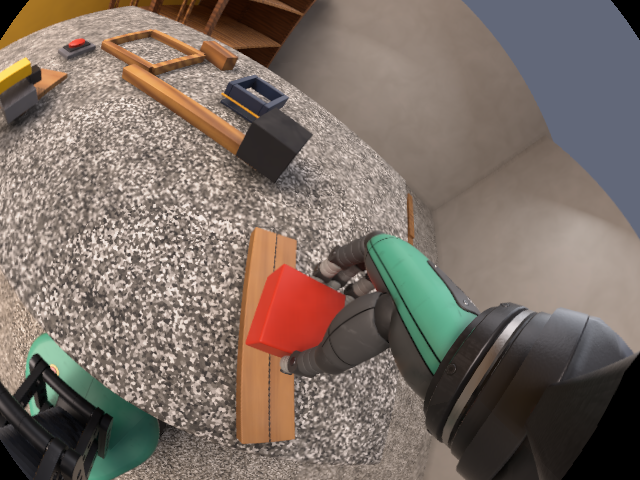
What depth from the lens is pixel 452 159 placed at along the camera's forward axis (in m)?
2.622

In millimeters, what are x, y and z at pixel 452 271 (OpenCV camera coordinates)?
(1559, 371, 2347)

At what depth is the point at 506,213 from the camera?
2.014 meters

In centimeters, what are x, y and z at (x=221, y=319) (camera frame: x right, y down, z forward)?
(-12.7, 10.3, 26.3)

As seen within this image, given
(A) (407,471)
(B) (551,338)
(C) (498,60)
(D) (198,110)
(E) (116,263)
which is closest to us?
(B) (551,338)

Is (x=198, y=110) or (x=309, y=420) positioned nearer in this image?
(x=309, y=420)

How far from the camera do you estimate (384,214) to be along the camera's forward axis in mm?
631

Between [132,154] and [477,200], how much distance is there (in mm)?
3367

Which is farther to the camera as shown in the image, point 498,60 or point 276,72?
point 276,72

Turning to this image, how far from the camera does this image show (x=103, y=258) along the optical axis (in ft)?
0.633

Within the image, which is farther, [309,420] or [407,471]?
[407,471]

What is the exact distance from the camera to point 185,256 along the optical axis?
0.269 metres

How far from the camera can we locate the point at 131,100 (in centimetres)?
29.1

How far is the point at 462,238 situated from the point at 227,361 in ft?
9.653

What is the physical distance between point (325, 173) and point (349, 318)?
49.2 centimetres

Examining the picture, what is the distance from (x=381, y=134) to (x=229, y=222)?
2.904m

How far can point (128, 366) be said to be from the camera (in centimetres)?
16.3

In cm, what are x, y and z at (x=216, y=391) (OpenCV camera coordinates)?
(-12.6, 18.4, 21.3)

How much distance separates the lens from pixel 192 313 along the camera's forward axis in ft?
0.798

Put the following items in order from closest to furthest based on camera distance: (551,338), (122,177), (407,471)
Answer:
(551,338), (122,177), (407,471)

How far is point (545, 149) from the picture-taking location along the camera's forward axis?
5.632 ft

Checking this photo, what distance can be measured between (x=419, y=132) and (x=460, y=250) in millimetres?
1582

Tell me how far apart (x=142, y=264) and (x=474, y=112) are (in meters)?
3.259
